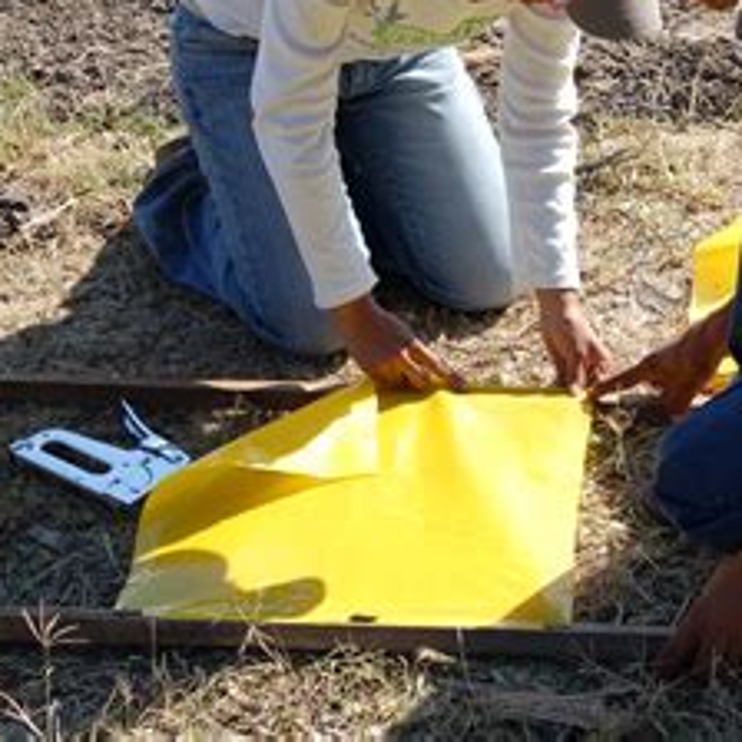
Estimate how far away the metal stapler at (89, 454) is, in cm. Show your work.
Edges: (9, 446), (191, 460)
True span ≈ 32.4 cm
Span in pixels = √((191 − 9)² + (460 − 446)²) = 183 px
Focal length ≈ 1920 px
Distance = focal length × true span ÷ span in pixels = 1920 × 32.4 ÷ 183 = 339.9 cm
